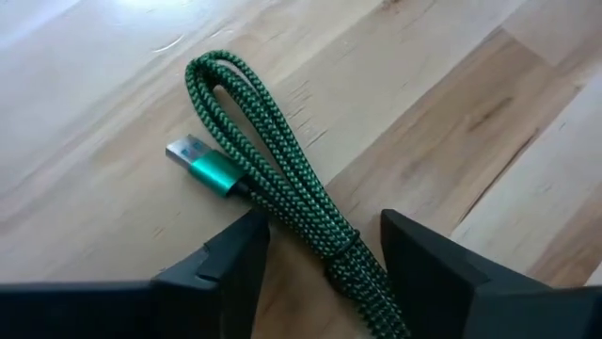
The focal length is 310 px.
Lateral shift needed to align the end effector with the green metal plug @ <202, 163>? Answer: left by 42 millimeters
